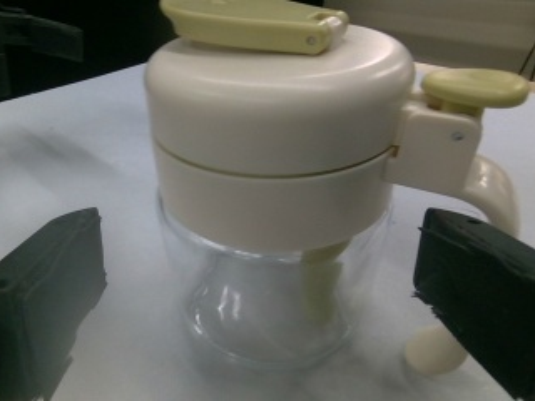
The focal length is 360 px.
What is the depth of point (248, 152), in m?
0.091
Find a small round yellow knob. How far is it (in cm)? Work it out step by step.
Position in the image: (468, 89)
Edge pixels: (475, 69), (475, 114)
Span in pixels = 114 - 69 = 45 px
Real span ~ 1.1 cm
Depth = focal length * real span / span in pixels = 360 * 1.1 / 45 = 8.8 cm
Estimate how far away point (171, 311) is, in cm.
17.4
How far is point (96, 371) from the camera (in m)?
0.152
